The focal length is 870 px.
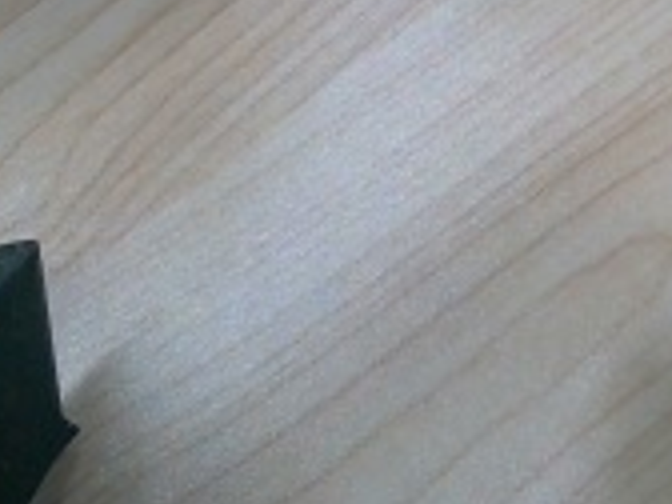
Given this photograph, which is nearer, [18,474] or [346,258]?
[18,474]

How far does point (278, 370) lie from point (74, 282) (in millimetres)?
29

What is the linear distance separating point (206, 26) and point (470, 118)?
41 millimetres

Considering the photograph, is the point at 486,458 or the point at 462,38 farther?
the point at 462,38

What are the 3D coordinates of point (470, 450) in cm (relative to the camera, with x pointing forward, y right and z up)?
(10.0, 1.6, -2.3)

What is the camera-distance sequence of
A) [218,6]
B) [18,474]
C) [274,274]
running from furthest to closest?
[218,6], [274,274], [18,474]

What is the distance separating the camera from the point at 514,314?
108mm

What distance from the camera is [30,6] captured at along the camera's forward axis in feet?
0.431

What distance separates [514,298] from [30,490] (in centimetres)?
6.1

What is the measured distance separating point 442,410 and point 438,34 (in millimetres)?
57

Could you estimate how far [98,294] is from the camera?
109mm

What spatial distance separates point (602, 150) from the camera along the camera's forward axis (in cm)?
12.0

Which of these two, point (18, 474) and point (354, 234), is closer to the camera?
point (18, 474)

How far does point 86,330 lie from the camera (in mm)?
107

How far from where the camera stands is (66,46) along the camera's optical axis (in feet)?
0.420

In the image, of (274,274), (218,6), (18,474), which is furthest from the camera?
(218,6)

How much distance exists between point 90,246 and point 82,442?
0.086 ft

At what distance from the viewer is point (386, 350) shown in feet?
0.347

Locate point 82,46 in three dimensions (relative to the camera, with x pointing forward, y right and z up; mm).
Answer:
(128, -37, 29)

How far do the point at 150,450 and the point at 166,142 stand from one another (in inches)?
1.69

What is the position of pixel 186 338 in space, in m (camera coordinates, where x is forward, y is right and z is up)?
(0.106, -0.018, -0.011)

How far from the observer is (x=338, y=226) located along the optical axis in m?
0.114

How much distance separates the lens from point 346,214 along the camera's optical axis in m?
0.115
